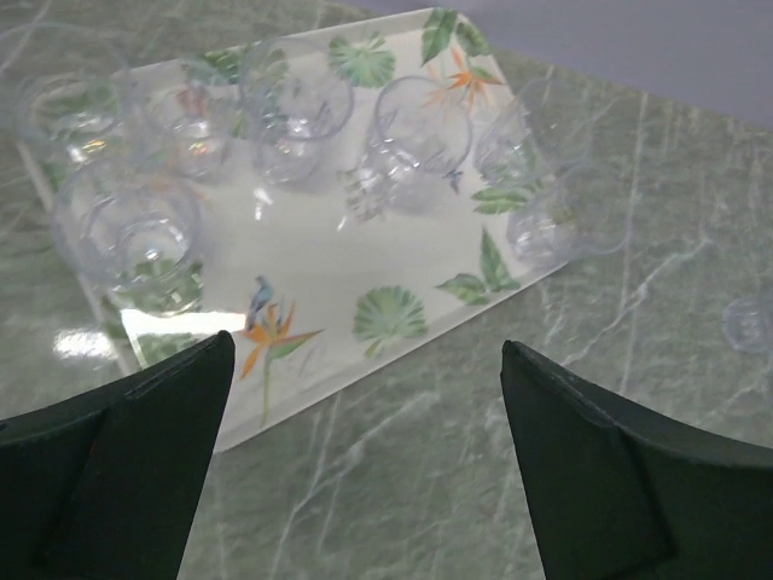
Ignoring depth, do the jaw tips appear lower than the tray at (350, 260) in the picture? yes
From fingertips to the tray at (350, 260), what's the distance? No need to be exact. 28 cm
